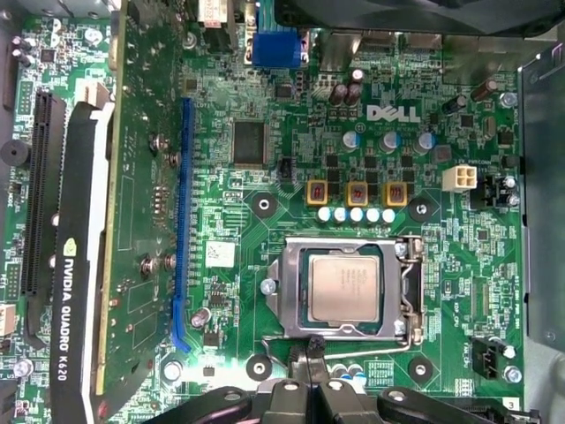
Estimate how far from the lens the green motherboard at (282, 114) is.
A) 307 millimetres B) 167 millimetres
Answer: B)
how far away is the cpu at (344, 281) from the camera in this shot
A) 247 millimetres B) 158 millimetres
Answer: B)
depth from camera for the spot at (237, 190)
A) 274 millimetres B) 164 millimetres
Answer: B)
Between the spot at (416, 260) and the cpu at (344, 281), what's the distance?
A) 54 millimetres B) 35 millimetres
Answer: B)
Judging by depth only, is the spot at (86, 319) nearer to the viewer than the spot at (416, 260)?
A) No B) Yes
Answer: B)
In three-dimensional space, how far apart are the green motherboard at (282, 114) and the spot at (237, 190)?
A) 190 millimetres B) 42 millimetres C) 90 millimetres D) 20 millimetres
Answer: B)
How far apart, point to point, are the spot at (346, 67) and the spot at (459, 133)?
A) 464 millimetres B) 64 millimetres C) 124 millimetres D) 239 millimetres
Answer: B)
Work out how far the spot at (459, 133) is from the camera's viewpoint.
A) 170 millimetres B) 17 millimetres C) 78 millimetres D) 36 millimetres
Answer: A)
